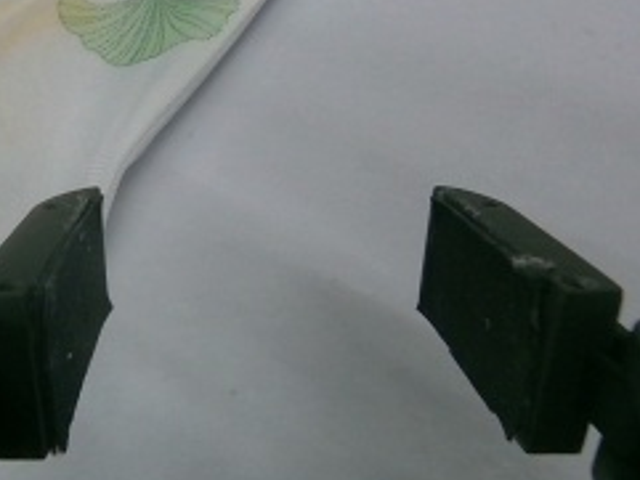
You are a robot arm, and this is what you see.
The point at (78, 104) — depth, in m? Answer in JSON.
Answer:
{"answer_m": 0.15}
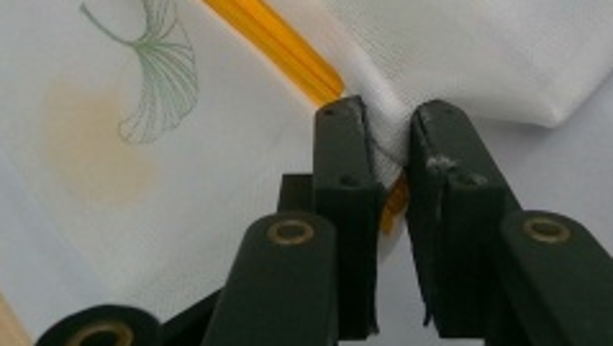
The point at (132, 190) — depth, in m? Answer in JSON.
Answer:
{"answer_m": 0.18}
